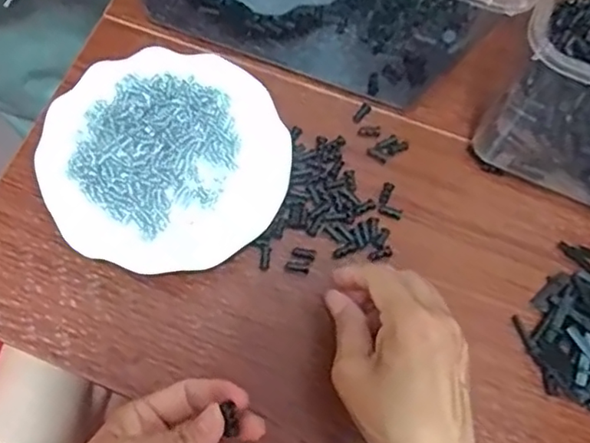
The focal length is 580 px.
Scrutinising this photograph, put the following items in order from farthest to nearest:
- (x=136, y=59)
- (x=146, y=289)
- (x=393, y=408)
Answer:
1. (x=136, y=59)
2. (x=146, y=289)
3. (x=393, y=408)

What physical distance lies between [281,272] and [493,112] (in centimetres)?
21.0

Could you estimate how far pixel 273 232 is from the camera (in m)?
0.433

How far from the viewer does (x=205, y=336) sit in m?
0.402

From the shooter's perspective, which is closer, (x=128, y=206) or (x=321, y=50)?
(x=128, y=206)

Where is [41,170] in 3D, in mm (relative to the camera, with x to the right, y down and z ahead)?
(-183, -37, 395)

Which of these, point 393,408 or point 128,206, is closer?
point 393,408

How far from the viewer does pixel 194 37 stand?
19.33 inches

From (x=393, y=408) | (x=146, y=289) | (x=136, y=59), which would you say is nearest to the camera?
(x=393, y=408)

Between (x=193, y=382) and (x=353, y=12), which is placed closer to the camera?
(x=193, y=382)

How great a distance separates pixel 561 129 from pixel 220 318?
300mm

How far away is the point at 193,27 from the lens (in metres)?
0.484

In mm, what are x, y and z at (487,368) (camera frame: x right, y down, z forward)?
(127, 100, 423)

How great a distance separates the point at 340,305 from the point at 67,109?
246mm

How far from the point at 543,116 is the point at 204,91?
262 mm

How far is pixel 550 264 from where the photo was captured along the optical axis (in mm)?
463

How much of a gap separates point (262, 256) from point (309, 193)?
63mm

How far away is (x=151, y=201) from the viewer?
1.378 ft

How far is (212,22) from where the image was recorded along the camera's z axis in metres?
0.476

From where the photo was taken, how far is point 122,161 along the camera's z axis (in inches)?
16.73

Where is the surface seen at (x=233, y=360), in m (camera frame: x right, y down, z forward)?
(-0.044, 0.096, 0.400)

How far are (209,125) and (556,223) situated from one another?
26.9cm

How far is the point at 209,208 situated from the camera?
1.401 ft
